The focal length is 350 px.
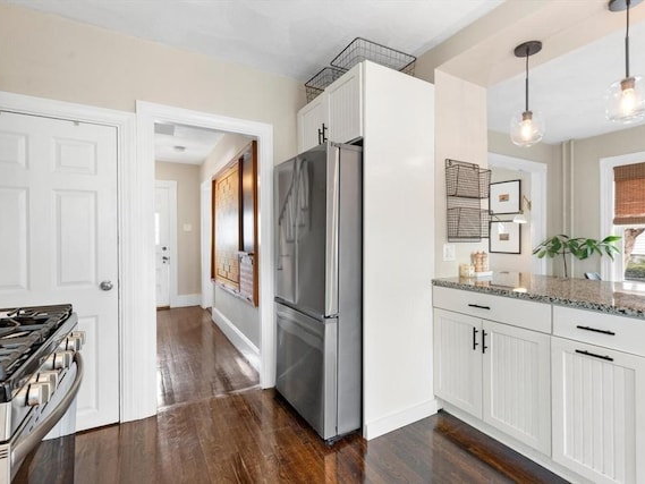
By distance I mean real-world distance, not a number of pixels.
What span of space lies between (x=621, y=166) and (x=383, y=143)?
3.90 m

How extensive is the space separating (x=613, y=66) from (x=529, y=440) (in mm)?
2769

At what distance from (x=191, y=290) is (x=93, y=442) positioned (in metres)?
4.25

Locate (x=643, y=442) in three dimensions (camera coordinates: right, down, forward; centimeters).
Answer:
(126, 79, 133)

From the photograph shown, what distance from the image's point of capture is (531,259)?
4.56 metres

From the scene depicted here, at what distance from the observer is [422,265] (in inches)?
90.8

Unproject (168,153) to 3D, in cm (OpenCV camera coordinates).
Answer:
(-232, -134, 533)

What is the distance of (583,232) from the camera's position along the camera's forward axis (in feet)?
14.7

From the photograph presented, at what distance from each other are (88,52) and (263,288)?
75.4 inches

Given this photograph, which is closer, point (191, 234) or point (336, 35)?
point (336, 35)

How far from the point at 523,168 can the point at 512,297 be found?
3.28 m

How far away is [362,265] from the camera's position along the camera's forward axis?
2105 mm

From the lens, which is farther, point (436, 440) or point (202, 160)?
point (202, 160)

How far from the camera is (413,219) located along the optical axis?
2252 mm

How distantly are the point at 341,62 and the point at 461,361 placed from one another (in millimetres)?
2247

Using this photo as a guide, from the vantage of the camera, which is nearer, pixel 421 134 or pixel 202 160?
pixel 421 134

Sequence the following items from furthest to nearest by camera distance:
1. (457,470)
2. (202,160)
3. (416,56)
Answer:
(202,160)
(416,56)
(457,470)

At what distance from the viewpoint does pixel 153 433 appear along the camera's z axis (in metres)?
2.18

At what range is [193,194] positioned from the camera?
6.20 meters

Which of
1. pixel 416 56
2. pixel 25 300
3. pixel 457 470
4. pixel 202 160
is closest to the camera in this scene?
pixel 457 470

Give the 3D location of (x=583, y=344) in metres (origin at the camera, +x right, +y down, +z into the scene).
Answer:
(1.17, 0.46, 1.52)

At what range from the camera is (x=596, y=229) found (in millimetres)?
4346

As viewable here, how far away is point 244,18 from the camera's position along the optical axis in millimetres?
2127
